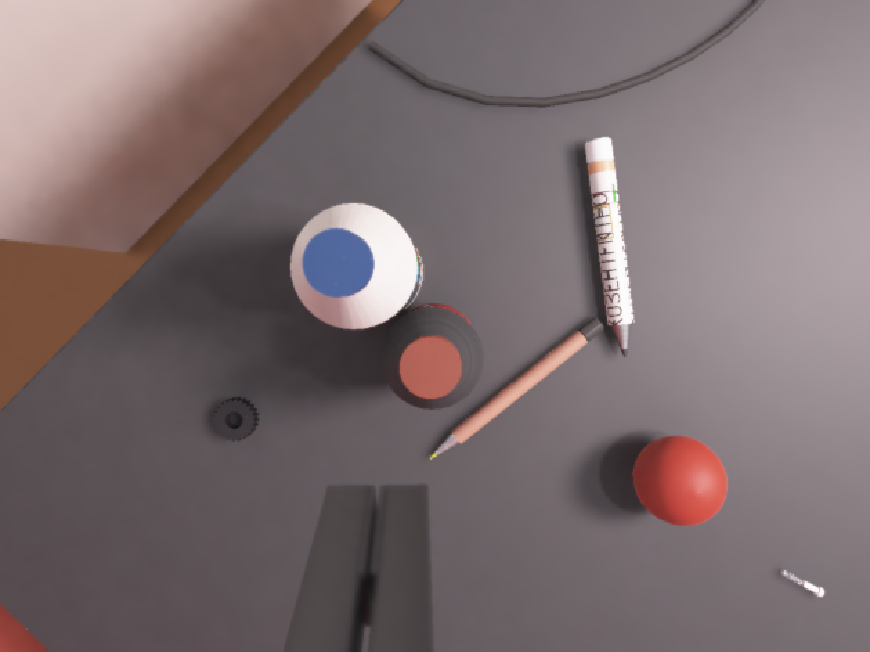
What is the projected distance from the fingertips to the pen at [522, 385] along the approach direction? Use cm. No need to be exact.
Roughly 26 cm.
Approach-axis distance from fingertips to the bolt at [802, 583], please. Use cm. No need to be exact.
Roughly 20 cm.
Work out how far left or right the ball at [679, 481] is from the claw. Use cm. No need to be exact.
15 cm to the right.
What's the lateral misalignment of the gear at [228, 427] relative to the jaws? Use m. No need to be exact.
0.14 m to the left.
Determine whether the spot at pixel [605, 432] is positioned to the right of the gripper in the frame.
Yep.
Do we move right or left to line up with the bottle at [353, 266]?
Left.
